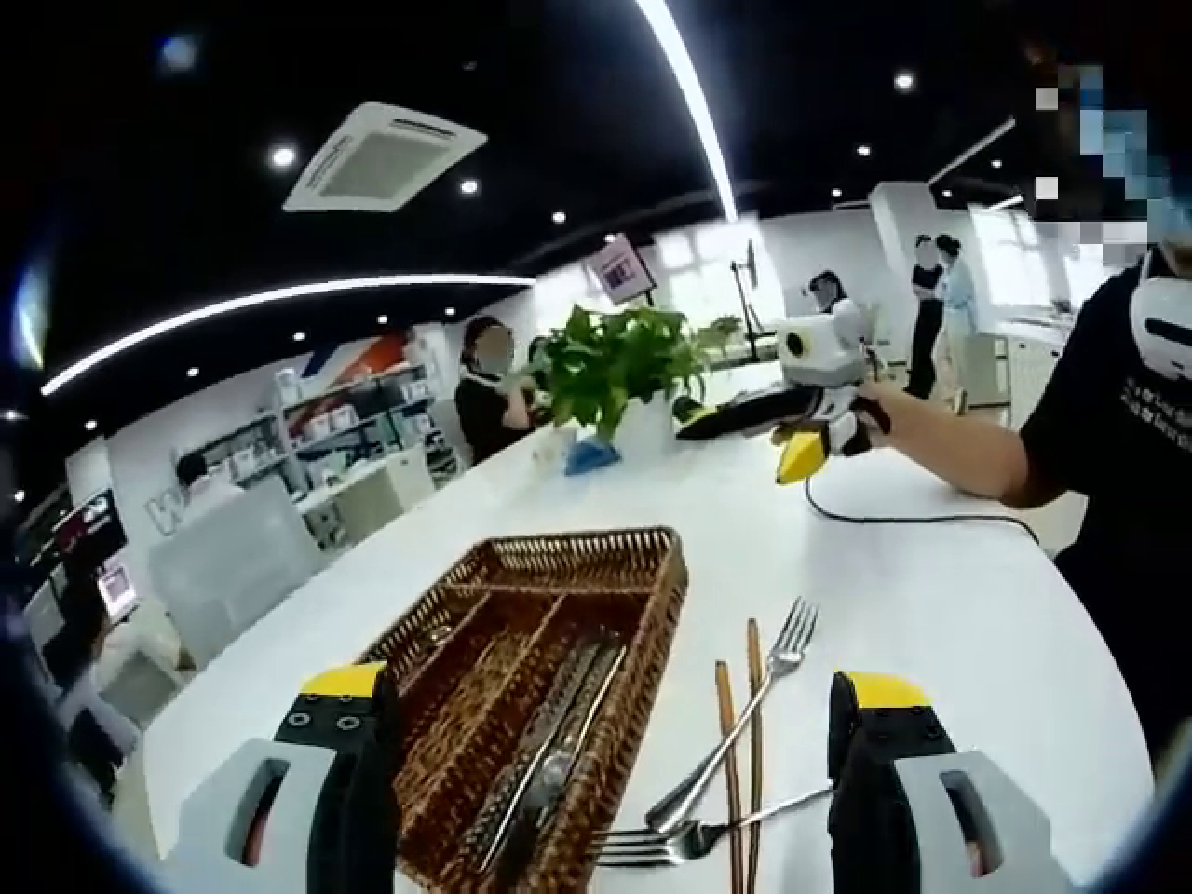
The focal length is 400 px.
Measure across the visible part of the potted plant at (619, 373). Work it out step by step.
True size ≈ 26.8 cm
Edges: (619, 311), (619, 449)
Size in the image = 449 − 311 = 138 px
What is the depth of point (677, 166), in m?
2.78
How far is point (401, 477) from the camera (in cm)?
256.4
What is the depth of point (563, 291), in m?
4.68
